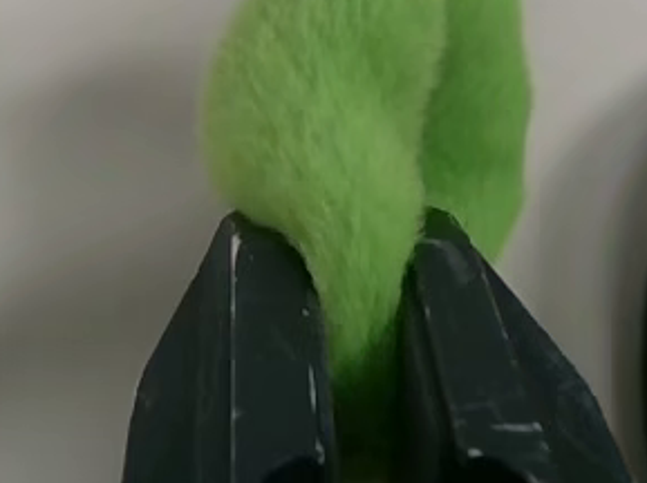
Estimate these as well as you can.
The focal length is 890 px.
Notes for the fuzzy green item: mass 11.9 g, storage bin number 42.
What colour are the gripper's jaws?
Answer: The gripper's jaws are black.
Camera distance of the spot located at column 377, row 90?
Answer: 7.9cm
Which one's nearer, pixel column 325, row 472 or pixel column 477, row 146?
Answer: pixel column 325, row 472
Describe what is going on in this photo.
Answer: Two dark, scuffed gripper jaws reach up from the bottom of the view with a fuzzy bright green item between them. Behind them is a plain, pale surface with soft shadows, and a dark shape shows at the right edge.
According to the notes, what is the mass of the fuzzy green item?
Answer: The fuzzy green item has a mass of 11.9 g.
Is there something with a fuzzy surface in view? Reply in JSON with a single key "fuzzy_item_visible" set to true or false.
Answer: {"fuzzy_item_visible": true}
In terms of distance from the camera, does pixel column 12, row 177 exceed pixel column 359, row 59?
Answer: yes
